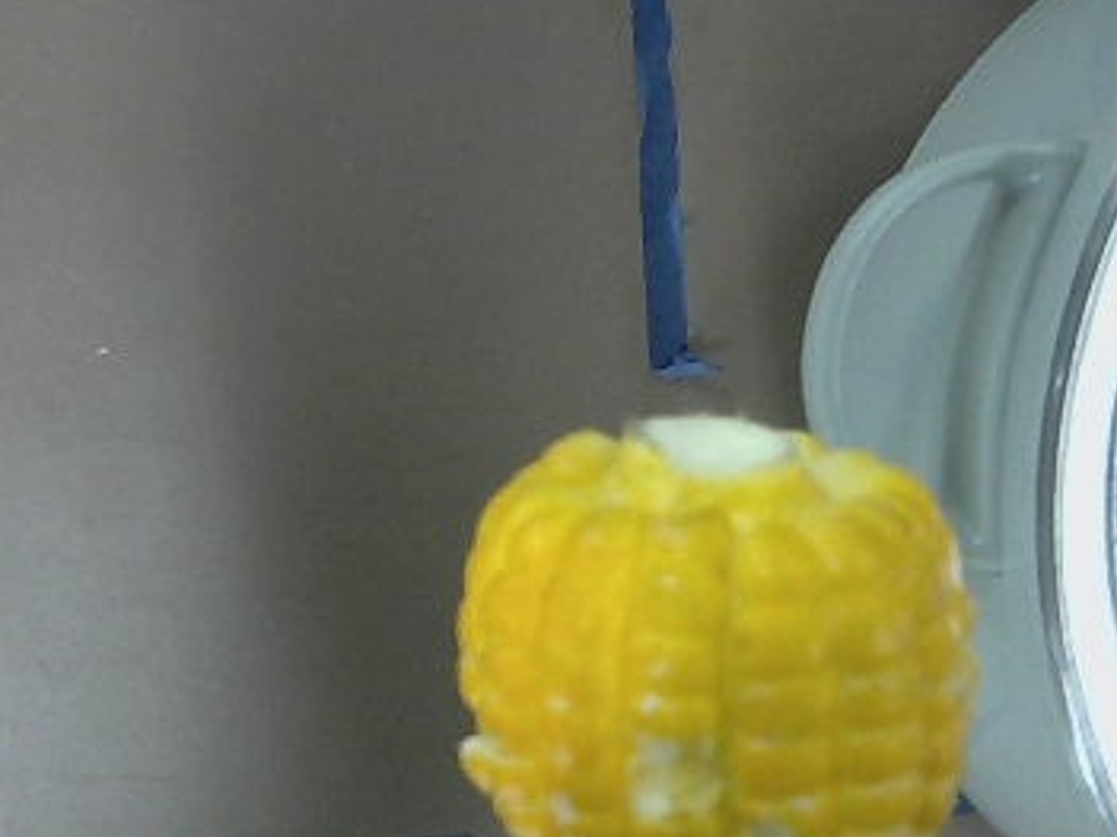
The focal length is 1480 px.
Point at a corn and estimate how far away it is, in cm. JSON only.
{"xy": [717, 704], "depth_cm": 13.1}
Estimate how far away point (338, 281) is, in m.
0.354
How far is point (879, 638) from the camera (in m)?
0.133
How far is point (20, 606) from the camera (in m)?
0.351
